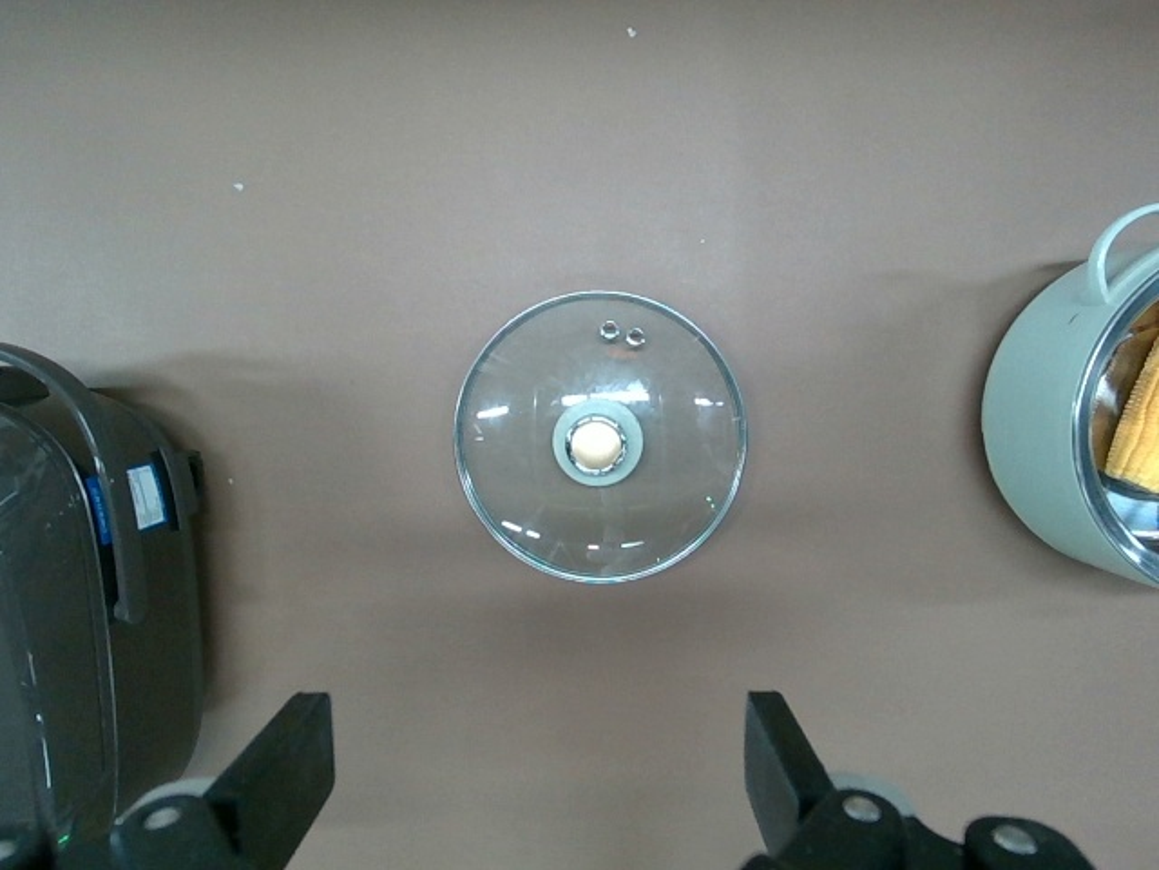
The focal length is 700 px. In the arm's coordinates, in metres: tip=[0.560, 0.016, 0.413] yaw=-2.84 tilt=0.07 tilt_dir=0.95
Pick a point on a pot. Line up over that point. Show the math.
Pot: pixel (1060, 454)
Going straight down, the gripper lands at: (599, 462)
Gap right in the picture: about 0.302 m
Gap up in the picture: about 0.009 m
Picture right, in the arm's axes = (cos(yaw), sin(yaw)) = (cos(-2.84), sin(-2.84)) = (-0.955, -0.297)
Picture up, in the arm's axes = (-sin(yaw), cos(yaw)) = (0.297, -0.955)
Move = gap right * picture right + gap up * picture up = 0.302 * (-0.955, -0.297) + 0.009 * (0.297, -0.955) = (-0.286, -0.098) m
Goal = tip + move = (0.560, 0.016) + (-0.286, -0.098) = (0.274, -0.082) m
Length of the move = sqrt((-0.286)^2 + (-0.098)^2) = 0.302 m
Lined up to begin with (within 0.02 m)? 0.302 >= 0.02, so no
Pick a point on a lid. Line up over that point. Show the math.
Lid: pixel (598, 446)
Going straight down, the gripper lands at: (599, 462)
Gap right in the picture: about -0.001 m
Gap up in the picture: about 0.012 m
Picture right, in the arm's axes = (cos(yaw), sin(yaw)) = (cos(-2.84), sin(-2.84)) = (-0.955, -0.297)
Picture up, in the arm's axes = (-sin(yaw), cos(yaw)) = (0.297, -0.955)
Move = gap right * picture right + gap up * picture up = -0.001 * (-0.955, -0.297) + 0.012 * (0.297, -0.955) = (0.005, -0.011) m
Goal = tip + move = (0.560, 0.016) + (0.005, -0.011) = (0.565, 0.005) m
Length of the move = sqrt(0.005^2 + (-0.011)^2) = 0.012 m
Lined up to begin with (within 0.02 m)? 0.012 < 0.02, so yes
